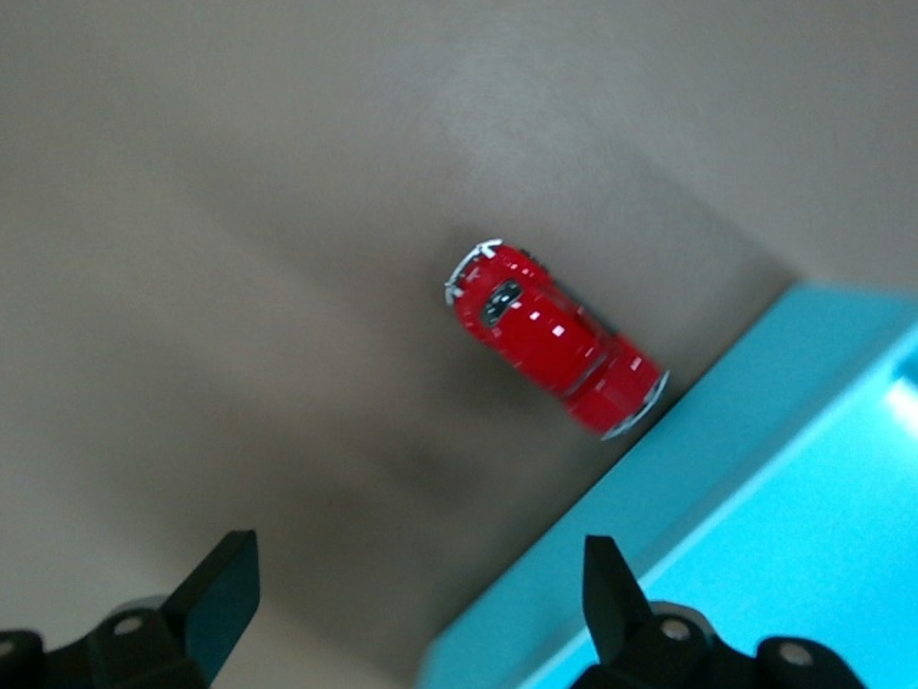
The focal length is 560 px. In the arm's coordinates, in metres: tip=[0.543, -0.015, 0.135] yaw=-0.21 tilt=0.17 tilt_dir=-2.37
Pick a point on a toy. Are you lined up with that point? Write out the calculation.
Toy: at (508, 300)
Spot straight below the gripper: (463, 394)
Gap right in the picture ~ 0.024 m
Gap up in the picture ~ 0.056 m
Picture right, in the arm's axes = (cos(yaw), sin(yaw)) = (cos(-0.21), sin(-0.21)) = (0.978, -0.208)
Picture up, in the arm's axes = (-sin(yaw), cos(yaw)) = (0.208, 0.978)
Move = gap right * picture right + gap up * picture up = 0.024 * (0.978, -0.208) + 0.056 * (0.208, 0.978) = (0.035, 0.050) m
Target = tip + move = (0.543, -0.015) + (0.035, 0.050) = (0.578, 0.035) m
Length of the move = sqrt(0.035**2 + 0.050**2) = 0.061 m
Lined up (within 0.02 m)? 0.061 >= 0.02, so no
